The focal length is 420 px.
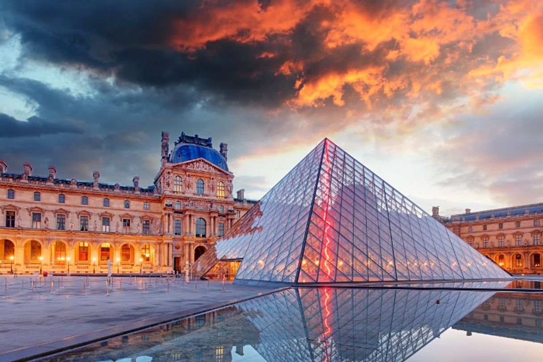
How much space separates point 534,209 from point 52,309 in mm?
72838

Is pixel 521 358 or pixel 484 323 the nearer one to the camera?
pixel 521 358

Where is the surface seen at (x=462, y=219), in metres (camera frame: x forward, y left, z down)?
(78.38, -35.54, 7.13)

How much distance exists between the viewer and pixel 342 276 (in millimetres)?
22734

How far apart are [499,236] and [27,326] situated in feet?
246

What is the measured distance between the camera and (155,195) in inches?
2483

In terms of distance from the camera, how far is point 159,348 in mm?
7156

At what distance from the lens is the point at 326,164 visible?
106ft

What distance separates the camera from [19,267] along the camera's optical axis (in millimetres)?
50688

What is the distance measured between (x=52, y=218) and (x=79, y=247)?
5.07 m

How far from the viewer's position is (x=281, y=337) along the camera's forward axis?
26.7ft

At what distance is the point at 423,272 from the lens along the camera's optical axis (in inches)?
1000

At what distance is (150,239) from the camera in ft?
200

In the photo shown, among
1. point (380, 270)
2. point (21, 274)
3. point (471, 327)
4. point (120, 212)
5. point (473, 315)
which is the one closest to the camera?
point (471, 327)

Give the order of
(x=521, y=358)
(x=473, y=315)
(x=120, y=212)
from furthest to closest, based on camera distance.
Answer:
1. (x=120, y=212)
2. (x=473, y=315)
3. (x=521, y=358)

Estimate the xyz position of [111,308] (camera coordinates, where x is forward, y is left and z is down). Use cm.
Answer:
(1314, 500, 398)

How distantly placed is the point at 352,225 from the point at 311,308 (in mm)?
14495

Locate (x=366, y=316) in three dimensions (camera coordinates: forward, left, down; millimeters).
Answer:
(10945, -2461, 3533)

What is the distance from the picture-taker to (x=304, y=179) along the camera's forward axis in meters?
31.9

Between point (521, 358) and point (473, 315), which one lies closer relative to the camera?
point (521, 358)

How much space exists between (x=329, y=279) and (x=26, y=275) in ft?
129

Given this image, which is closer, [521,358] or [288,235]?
[521,358]

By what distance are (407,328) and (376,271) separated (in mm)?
15082
